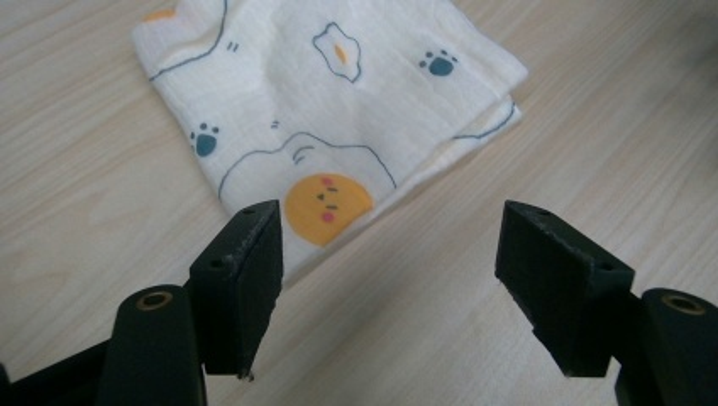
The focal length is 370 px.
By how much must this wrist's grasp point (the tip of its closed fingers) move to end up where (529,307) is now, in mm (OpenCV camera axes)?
(31, 17, -26)

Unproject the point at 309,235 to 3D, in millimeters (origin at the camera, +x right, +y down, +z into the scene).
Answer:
(-22, 14, 159)

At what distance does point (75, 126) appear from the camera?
6.99 inches

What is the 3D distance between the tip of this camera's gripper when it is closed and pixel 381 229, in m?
0.052

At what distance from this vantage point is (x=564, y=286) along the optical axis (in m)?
0.075

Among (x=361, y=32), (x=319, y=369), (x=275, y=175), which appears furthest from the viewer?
(x=361, y=32)

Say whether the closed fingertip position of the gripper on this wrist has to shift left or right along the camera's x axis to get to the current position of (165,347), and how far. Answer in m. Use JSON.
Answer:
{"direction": "left", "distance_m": 0.039}

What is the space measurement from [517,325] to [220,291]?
5.11 inches

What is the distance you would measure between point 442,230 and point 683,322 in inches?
4.24

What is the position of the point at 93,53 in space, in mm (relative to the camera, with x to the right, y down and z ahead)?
(-139, -79, 191)

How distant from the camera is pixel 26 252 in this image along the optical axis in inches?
6.23

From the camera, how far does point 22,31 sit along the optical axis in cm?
19.4

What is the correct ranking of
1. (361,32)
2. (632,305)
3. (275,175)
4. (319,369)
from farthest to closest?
(361,32) → (275,175) → (319,369) → (632,305)

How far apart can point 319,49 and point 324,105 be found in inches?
1.23

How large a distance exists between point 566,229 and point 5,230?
0.217 metres

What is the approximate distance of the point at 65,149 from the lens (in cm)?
17.4

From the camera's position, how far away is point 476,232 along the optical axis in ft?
0.542

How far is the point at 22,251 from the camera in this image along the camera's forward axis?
0.158m

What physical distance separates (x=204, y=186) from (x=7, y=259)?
0.086m

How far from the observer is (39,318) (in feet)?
0.491

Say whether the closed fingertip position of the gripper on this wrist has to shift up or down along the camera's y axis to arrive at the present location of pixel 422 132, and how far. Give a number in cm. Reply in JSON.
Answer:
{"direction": "up", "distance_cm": 4.1}

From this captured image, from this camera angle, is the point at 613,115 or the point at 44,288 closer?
the point at 44,288

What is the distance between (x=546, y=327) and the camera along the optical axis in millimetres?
81

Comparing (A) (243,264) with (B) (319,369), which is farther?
(B) (319,369)

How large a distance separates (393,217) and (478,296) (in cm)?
5.0

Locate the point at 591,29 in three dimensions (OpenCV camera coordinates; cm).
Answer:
(12.9, -9.7, 20.3)

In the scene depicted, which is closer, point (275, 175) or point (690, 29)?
point (275, 175)
